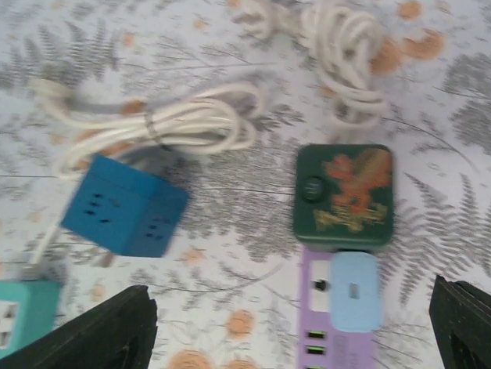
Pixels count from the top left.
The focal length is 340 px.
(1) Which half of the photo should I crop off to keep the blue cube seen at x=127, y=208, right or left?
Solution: Right
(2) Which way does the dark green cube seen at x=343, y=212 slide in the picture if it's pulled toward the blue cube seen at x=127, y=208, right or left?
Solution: Left
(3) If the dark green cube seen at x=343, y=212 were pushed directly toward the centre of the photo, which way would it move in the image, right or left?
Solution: Left
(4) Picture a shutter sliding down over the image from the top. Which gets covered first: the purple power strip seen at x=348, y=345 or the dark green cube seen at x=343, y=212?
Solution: The dark green cube
